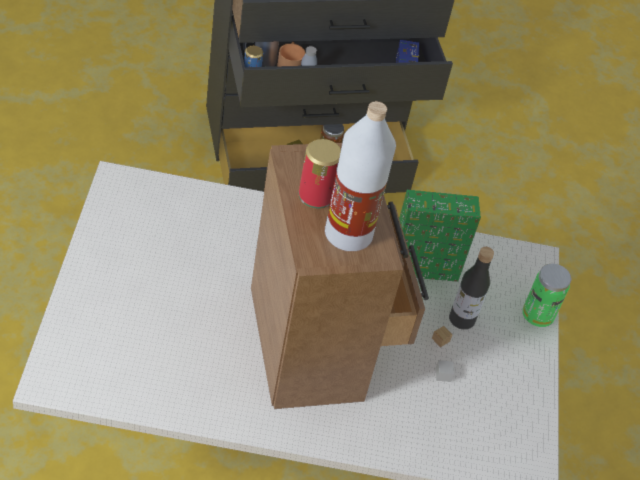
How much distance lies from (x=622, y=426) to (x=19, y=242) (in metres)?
1.92

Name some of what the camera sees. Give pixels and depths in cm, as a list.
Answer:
- jar (546, 295): 254.4 cm
- can (319, 173): 210.8 cm

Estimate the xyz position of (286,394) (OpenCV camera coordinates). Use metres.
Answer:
(-0.067, 0.308, 2.368)

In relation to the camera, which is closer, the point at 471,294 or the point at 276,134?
the point at 471,294

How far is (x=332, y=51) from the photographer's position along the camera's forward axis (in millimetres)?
3737

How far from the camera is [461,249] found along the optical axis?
259.7 centimetres

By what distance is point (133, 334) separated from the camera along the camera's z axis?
2.48 metres

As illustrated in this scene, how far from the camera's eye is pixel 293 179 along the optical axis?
2.22m

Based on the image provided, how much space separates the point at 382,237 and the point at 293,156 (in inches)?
9.76

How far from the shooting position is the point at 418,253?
2609 mm

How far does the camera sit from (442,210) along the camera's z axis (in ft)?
8.25

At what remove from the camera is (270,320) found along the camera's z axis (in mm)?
2367

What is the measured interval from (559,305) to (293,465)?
1065 millimetres

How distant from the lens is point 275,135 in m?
4.10

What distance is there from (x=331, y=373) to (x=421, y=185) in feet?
6.01

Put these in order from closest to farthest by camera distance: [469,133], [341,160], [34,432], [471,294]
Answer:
[341,160], [471,294], [34,432], [469,133]

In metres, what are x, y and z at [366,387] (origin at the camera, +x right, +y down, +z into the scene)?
(0.094, 0.298, 2.402)
